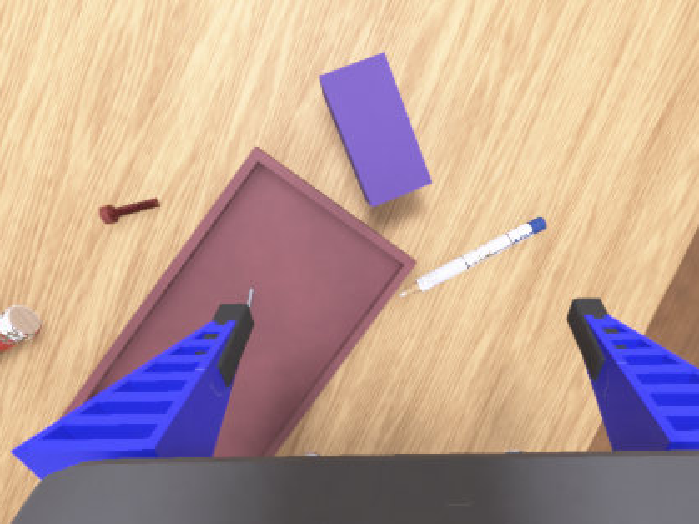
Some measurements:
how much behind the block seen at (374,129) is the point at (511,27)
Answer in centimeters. Roughly 3.9 cm farther from the camera.
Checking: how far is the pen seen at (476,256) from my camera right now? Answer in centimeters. 28.4 cm, roughly.
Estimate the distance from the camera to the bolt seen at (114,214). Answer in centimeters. The camera is 27.7 cm from the bolt seen at (114,214).
